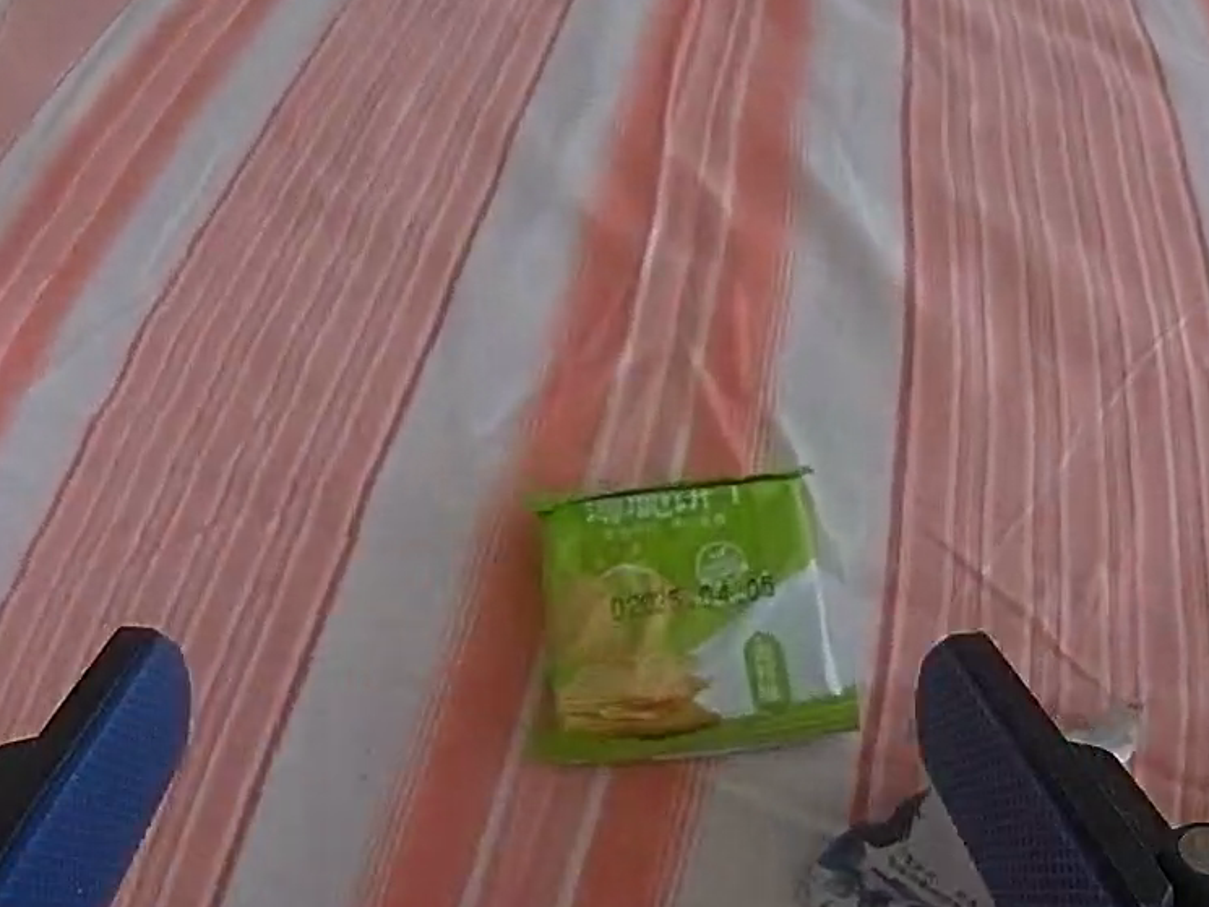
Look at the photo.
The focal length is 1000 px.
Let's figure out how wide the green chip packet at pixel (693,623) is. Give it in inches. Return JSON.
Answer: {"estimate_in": 2.0}
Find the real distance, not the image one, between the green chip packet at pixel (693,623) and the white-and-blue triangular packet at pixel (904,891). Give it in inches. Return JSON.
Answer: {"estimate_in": 2.4}
